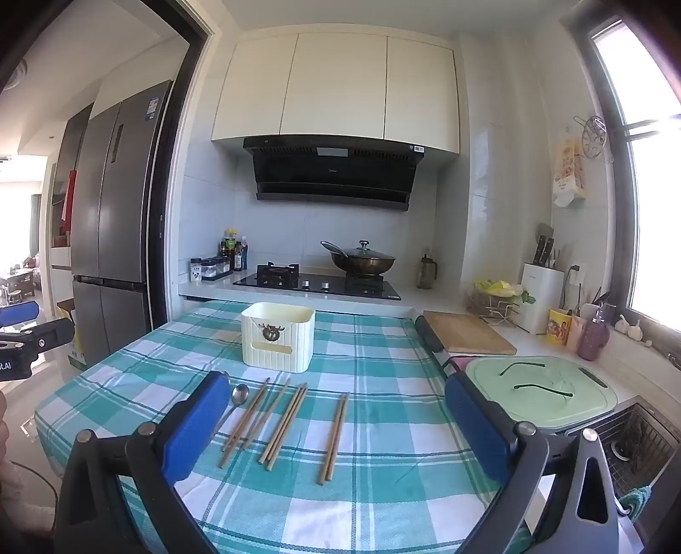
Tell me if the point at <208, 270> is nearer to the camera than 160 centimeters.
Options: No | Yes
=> Yes
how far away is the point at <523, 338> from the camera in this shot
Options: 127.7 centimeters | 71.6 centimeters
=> 71.6 centimeters
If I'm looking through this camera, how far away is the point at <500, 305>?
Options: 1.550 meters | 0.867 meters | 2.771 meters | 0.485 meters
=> 0.867 meters
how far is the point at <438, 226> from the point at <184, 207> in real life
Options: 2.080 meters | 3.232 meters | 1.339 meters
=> 1.339 meters
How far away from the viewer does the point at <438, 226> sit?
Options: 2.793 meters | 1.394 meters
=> 1.394 meters
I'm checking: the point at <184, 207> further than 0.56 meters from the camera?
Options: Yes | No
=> Yes
